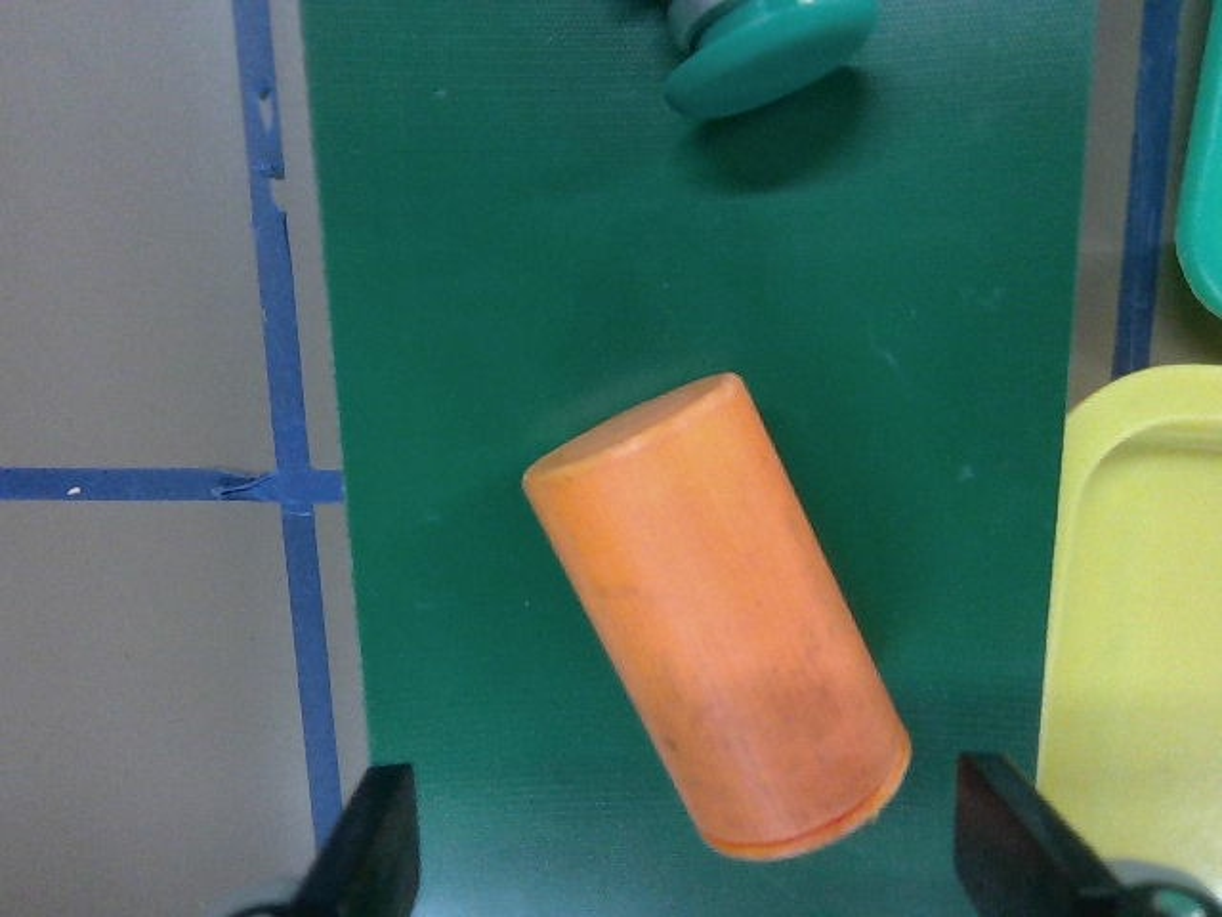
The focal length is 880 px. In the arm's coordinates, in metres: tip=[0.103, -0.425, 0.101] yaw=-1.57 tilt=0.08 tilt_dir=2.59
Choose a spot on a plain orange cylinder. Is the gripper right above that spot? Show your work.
Plain orange cylinder: pixel (673, 516)
Going straight down, the gripper lands at: (681, 780)
Offset right in the image ≈ -0.001 m
Offset up in the image ≈ 0.050 m
Image right, in the arm's axes = (cos(yaw), sin(yaw)) = (cos(-1.57), sin(-1.57)) = (0.001, -1.000)
Image up, in the arm's axes = (-sin(yaw), cos(yaw)) = (1.000, 0.001)
Move = offset right · image right + offset up · image up = -0.001 · (0.001, -1.000) + 0.050 · (1.000, 0.001) = (0.050, 0.001) m
Goal = tip + move = (0.103, -0.425) + (0.050, 0.001) = (0.153, -0.424) m
Distance to move = √(0.050² + 0.001²) = 0.050 m
Lined up (within 0.02 m)? 0.050 ≥ 0.02, so no
